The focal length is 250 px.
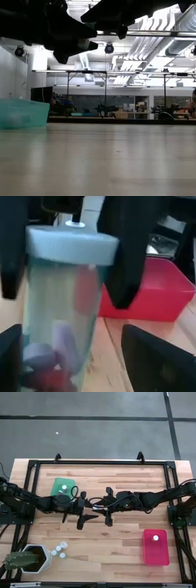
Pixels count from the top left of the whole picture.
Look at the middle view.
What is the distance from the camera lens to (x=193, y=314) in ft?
1.653

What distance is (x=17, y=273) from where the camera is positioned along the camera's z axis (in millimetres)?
74

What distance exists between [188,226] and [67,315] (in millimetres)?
586

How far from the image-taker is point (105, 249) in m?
0.082

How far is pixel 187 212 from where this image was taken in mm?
142

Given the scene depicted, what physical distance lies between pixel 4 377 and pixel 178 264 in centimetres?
61.2

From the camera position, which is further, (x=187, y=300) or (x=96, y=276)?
(x=187, y=300)

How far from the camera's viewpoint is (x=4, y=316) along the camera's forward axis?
38.5cm

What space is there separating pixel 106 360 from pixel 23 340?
10.73 inches

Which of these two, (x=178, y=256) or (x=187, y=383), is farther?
(x=178, y=256)

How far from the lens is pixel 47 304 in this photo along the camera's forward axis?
3.18 inches

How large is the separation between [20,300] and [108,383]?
0.215 meters

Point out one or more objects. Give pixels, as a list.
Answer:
- small clear medicine bottle [60,338]

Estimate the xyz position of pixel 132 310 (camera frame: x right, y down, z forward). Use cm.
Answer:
(5.7, 2.8, 43.7)

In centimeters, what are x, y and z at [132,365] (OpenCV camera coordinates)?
(1.3, 2.8, 9.9)

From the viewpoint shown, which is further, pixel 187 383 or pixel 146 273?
pixel 146 273

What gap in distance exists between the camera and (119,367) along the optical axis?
1.141 ft

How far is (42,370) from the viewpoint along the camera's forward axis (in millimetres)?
93
